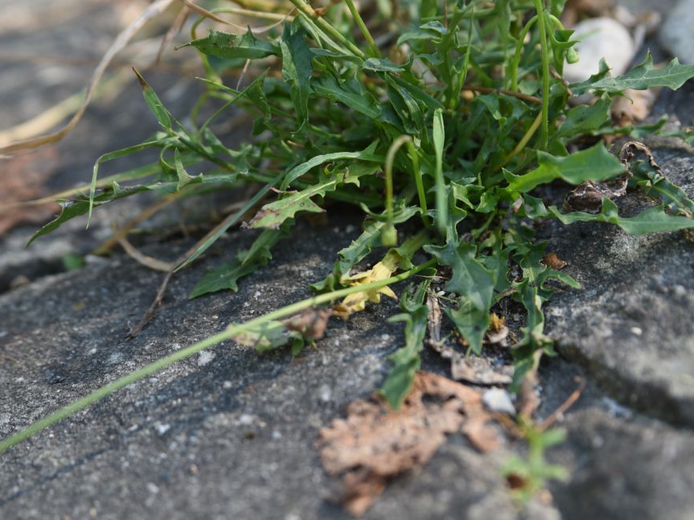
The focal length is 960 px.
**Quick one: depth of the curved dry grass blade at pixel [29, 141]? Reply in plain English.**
From the lens, the curved dry grass blade at pixel [29, 141] is about 29.4 cm away.

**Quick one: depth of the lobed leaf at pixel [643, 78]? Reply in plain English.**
From the lens, the lobed leaf at pixel [643, 78] is about 27.5 cm away.

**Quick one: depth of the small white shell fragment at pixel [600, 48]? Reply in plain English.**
From the lens, the small white shell fragment at pixel [600, 48] is about 33.3 cm away.

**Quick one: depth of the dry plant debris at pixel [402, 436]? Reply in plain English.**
From the lens, the dry plant debris at pixel [402, 436] is about 22.6 cm away.

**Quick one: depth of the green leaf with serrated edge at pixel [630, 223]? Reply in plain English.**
From the lens, the green leaf with serrated edge at pixel [630, 223] is about 25.2 cm away.

